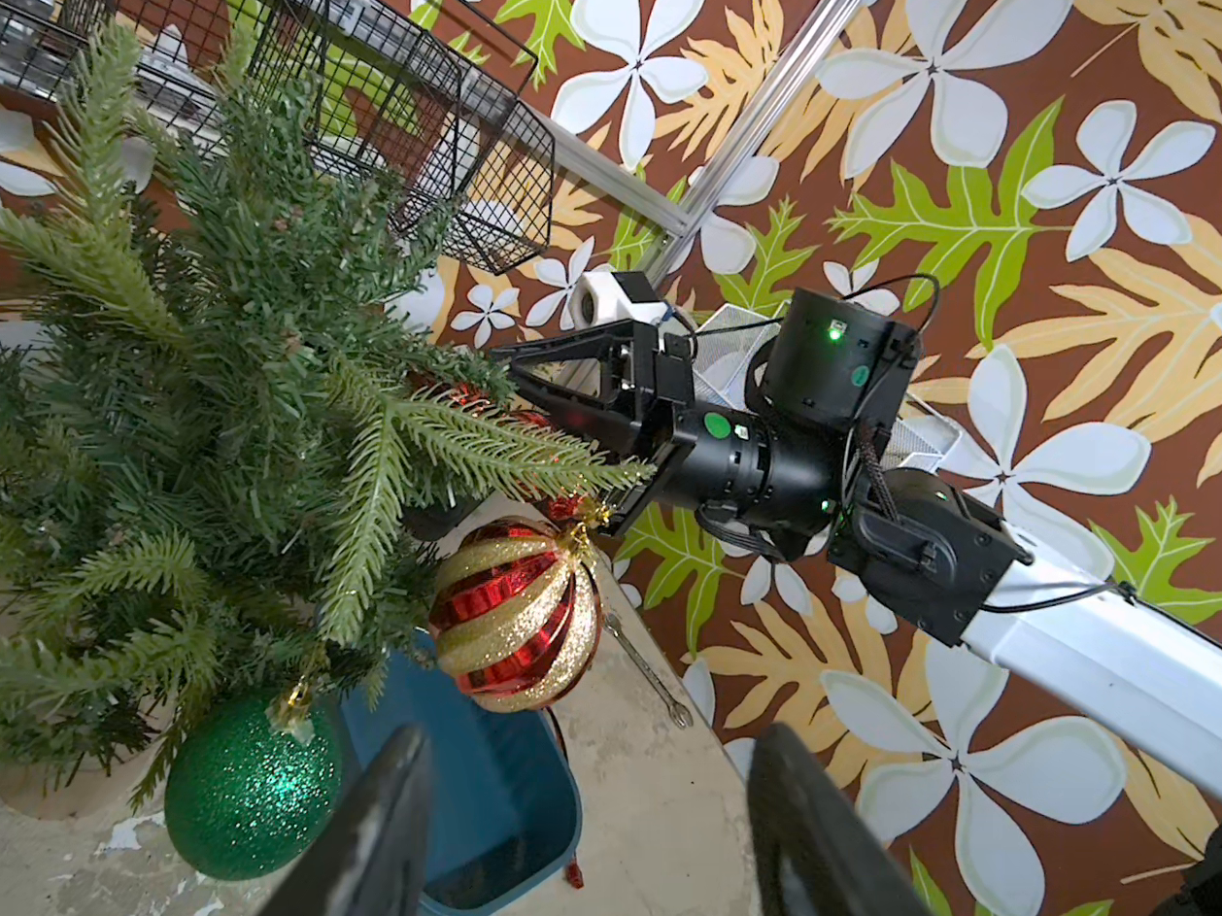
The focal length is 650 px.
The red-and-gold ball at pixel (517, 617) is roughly 7 cm across.
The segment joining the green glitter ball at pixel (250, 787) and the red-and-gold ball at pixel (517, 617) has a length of 10 cm.
